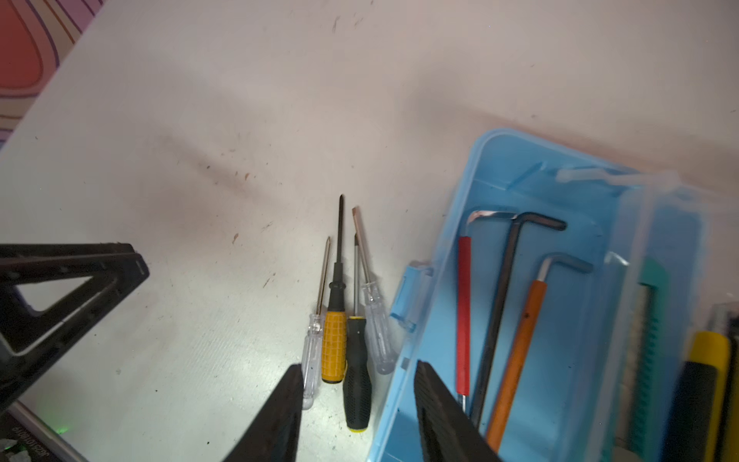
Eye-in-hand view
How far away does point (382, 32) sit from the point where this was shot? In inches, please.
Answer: 11.9 inches
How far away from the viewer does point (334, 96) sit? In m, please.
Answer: 0.292 metres
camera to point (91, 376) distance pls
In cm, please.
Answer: 26.0 centimetres
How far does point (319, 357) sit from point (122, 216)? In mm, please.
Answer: 264 millimetres
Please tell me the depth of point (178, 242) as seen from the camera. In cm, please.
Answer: 27.7 centimetres
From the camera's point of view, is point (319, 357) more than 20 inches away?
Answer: no
